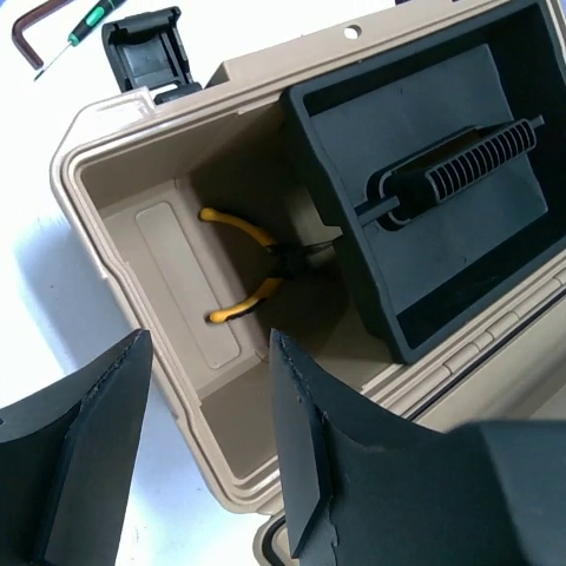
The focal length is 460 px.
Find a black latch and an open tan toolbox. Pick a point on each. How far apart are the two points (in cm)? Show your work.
Black latch: pixel (146, 47), depth ≈ 29.6 cm
Open tan toolbox: pixel (164, 265), depth ≈ 42.9 cm
Gap in the image plane ≈ 13.4 cm
Depth gap = 42.9 - 29.6 = 13.3 cm
Straight-line distance = √(gap in the image plane² + depth gap²) = √(13.4² + 13.3²) = 18.9 cm
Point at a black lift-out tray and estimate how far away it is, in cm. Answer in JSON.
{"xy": [465, 254], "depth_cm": 40.4}
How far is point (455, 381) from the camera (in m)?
0.32
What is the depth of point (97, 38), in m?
0.41
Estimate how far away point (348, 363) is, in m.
0.35
